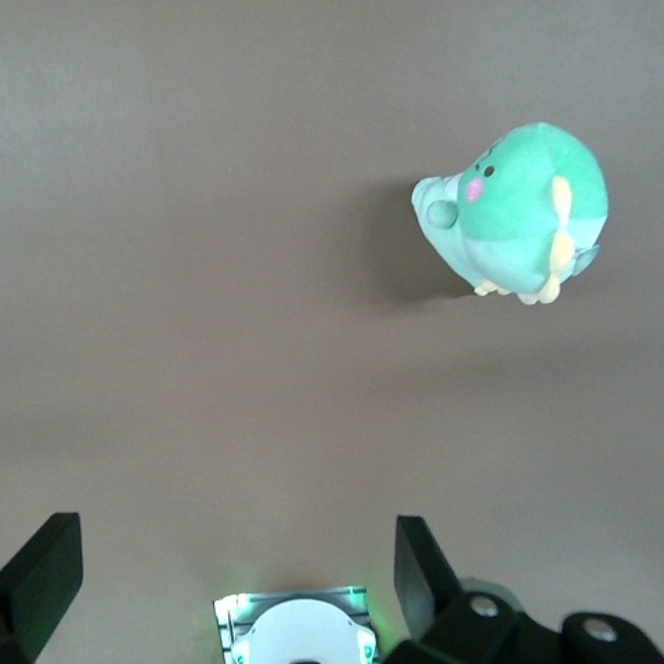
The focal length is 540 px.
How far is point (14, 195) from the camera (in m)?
0.542
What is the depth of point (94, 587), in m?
0.668
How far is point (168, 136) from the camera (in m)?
0.527
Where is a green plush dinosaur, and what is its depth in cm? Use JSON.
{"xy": [518, 208], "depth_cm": 39.3}
